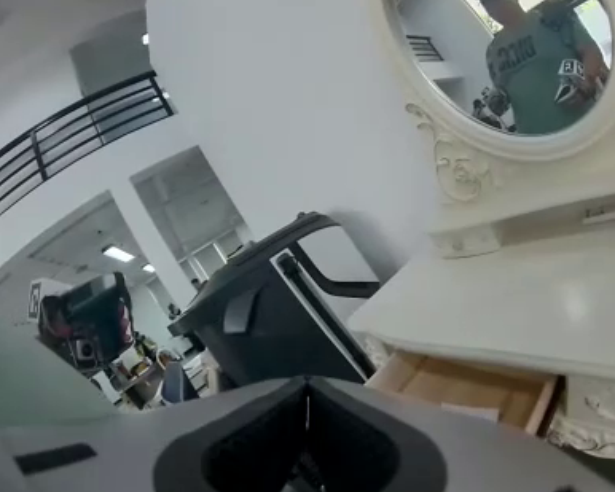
> Find the open drawer. Give the pixel, then the depth in mm. Answer "can't see it" if you can't see it.
(472, 389), 354 mm
> What is the Euclidean distance between the point at (480, 93) and the point at (472, 67)?
The estimated distance from the point at (472, 67) to the point at (480, 93) is 63 mm.
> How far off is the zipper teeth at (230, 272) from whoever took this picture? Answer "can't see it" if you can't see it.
can't see it
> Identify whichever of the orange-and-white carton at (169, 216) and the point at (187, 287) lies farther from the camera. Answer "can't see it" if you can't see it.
can't see it
